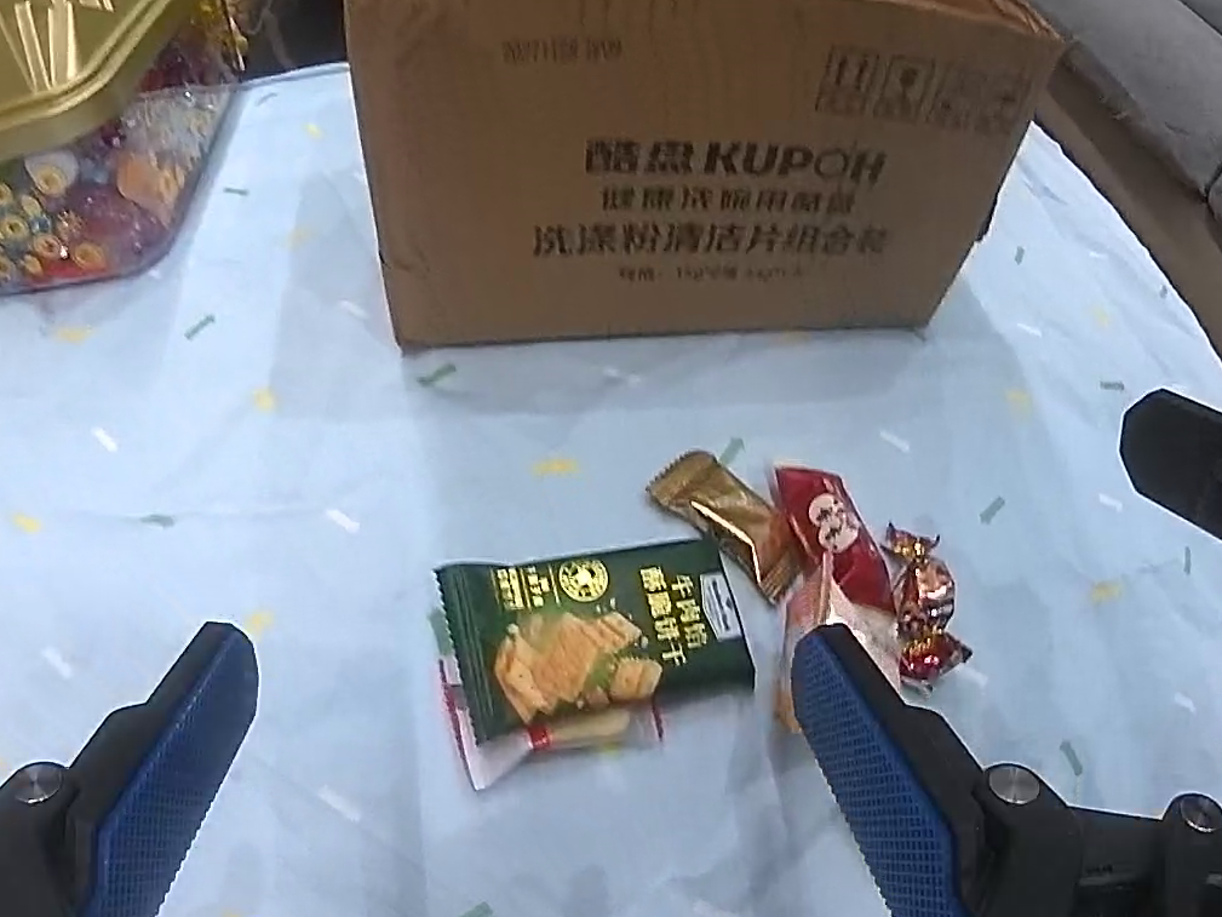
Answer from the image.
Please, the length of the green cracker pack at pixel (x=556, y=636)? Answer in a sentence. Physically, the green cracker pack at pixel (x=556, y=636) is about 8.3 centimeters in length.
Would you say the gold packet at pixel (x=698, y=488) or the green cracker pack at pixel (x=556, y=636) is farther from the camera? Answer in a sentence. Of the gold packet at pixel (x=698, y=488) and the green cracker pack at pixel (x=556, y=636), the one farther from the camera is the gold packet.
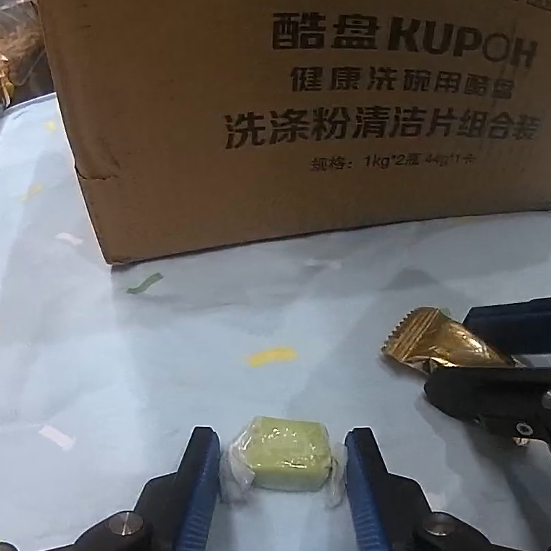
Please, the length of the green snack at pixel (x=284, y=452)? Answer in a sentence. Physically, the green snack at pixel (x=284, y=452) is about 2.7 centimeters in length.
